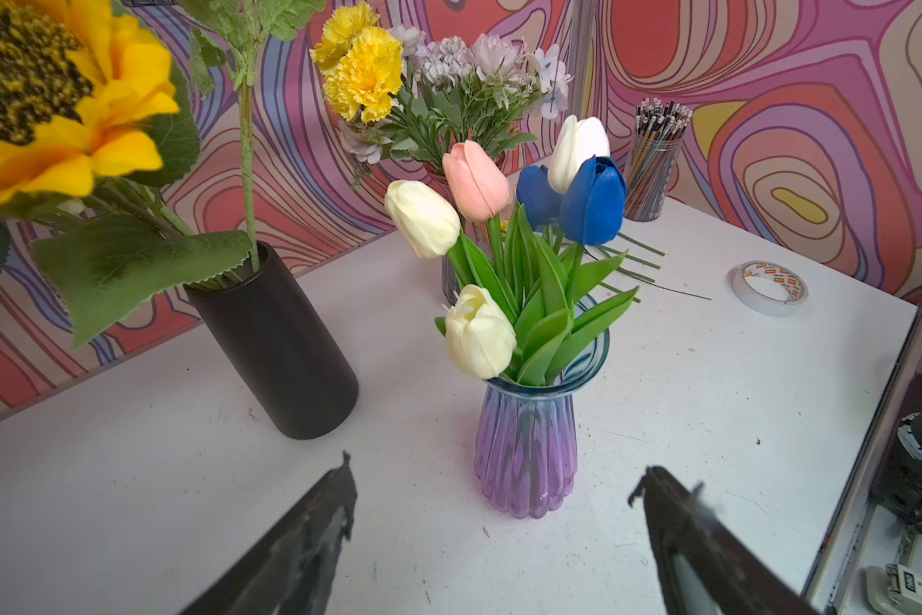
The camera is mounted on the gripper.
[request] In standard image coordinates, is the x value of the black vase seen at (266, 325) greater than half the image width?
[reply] no
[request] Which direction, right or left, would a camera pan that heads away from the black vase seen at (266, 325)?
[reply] right
